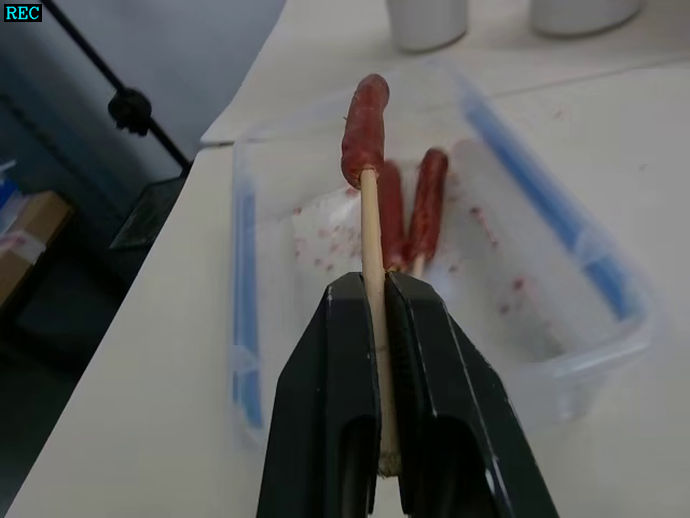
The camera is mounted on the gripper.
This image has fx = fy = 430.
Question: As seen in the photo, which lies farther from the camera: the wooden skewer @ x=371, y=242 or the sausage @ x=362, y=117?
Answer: sausage

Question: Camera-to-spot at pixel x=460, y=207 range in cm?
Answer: 26.6

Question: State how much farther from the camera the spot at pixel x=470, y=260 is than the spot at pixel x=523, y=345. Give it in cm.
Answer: 4.4

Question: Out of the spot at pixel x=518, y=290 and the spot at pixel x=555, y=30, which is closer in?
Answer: spot at pixel x=518, y=290

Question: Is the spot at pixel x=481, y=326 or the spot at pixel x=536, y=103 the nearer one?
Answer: spot at pixel x=481, y=326

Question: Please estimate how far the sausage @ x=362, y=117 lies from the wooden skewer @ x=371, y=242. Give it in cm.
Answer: 6.5

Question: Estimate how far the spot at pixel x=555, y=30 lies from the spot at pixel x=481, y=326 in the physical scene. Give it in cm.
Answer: 29.9

